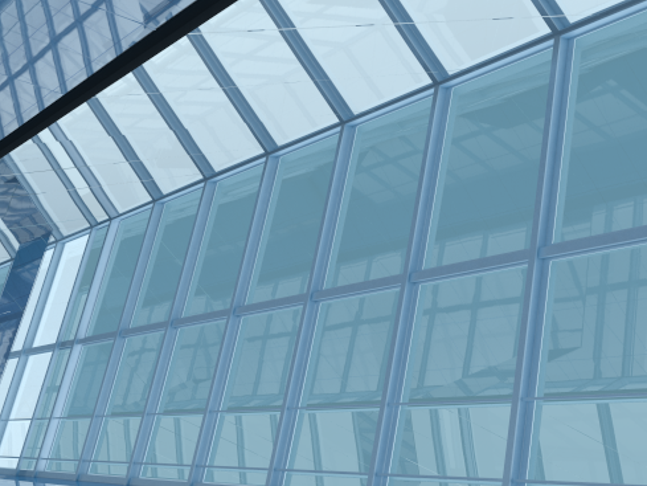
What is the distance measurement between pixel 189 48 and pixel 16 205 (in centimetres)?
864

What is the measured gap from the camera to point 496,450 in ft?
148

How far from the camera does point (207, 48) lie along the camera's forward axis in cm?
900

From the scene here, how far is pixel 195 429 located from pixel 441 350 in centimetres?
1113

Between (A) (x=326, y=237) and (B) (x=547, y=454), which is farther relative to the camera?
(B) (x=547, y=454)

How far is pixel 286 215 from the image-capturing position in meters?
42.6

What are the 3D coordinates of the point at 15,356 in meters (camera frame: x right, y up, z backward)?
(-5.55, -1.99, -20.73)

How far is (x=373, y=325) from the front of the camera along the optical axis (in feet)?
140

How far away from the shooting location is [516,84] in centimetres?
5067

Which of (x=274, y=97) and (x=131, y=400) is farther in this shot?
(x=131, y=400)

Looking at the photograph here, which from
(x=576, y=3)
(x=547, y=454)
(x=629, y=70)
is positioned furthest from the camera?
(x=629, y=70)

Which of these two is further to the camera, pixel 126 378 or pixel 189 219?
pixel 189 219

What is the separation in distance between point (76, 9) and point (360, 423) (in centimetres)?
3413

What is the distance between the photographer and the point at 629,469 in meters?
48.9

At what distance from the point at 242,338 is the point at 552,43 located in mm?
28536

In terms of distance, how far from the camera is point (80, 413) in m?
38.6

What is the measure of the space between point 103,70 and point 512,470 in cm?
490

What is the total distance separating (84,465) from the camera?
18.6 m

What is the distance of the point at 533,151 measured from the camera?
164ft

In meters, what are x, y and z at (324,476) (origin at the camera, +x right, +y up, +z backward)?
(-0.03, -7.47, -39.90)

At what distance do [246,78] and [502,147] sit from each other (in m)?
39.6

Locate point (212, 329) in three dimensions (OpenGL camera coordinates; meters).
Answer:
(-3.78, -2.77, -39.16)

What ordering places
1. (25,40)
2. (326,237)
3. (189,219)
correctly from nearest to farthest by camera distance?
(25,40)
(326,237)
(189,219)
